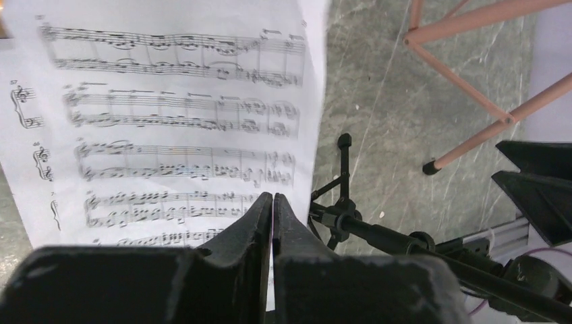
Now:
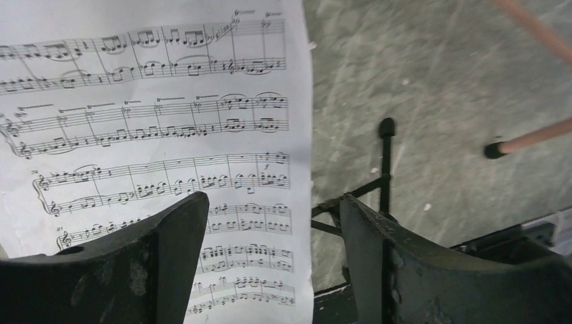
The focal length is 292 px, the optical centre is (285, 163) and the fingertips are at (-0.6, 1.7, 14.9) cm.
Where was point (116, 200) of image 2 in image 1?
[141, 174]
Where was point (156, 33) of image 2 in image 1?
[196, 39]
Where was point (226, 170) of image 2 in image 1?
[238, 163]
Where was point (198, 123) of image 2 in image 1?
[220, 119]
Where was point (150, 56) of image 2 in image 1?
[188, 57]
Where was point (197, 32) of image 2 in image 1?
[229, 42]
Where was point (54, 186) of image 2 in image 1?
[93, 154]
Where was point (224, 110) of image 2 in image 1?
[243, 111]
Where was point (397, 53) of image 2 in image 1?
[349, 85]
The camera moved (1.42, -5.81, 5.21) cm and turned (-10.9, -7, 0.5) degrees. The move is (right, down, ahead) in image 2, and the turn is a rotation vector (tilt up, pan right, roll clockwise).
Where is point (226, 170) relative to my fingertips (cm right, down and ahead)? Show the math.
Match in image 1: (238, 163)
Lens distortion: small
Without the rotation = (238, 163) rotated by (10.9, 7, -0.5) degrees = (273, 107)
Shift in y = 107 - 170 = -63 px
Pixels from centre = 107 - 163 = -56 px
Depth = (focal length * move down - pixels from centre * move ahead) / shift = (292 * (-5.81) - (-56) * 5.21) / (-63) = (-1696.52 - (-291.76)) / (-63) = -1404.76 / (-63) = 22.3 cm
Right of the camera = (x - centre x) * depth / focal length = (226 - 285) * 22.3 / 292 = -4.5 cm
Down from the camera = (y - centre y) * depth / focal length = (170 - 163) * 22.3 / 292 = 0.5 cm
Offset = (right, down, depth) - fingertips = (-4.5, 0.5, 22.3) - (-0.6, 1.7, 14.9) = (-3.9, -1.2, 7.4) cm
Would closing now pinch that exact spot? no
